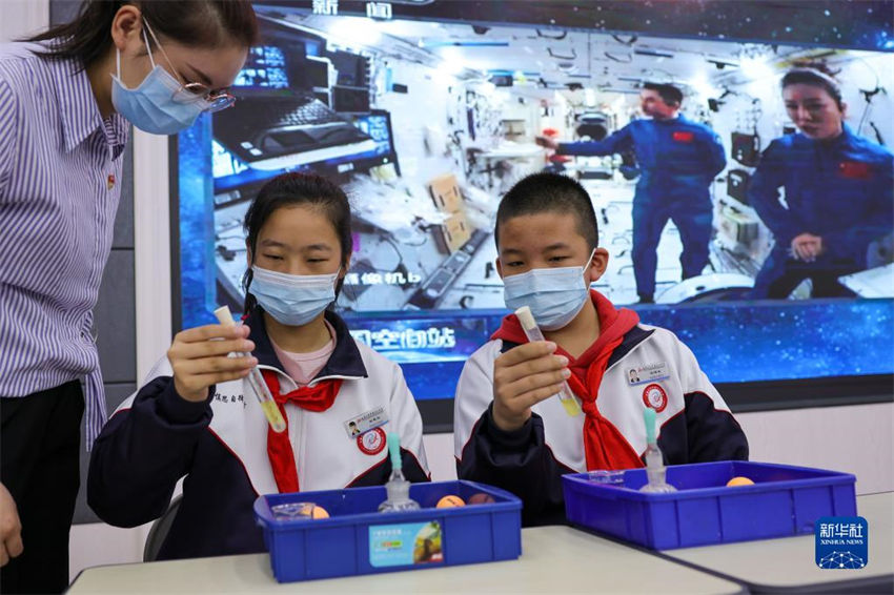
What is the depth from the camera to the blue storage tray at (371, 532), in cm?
89.9
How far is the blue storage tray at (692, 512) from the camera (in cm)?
101.6
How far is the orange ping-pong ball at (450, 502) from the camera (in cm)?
103.7
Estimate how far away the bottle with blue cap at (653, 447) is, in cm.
106.8
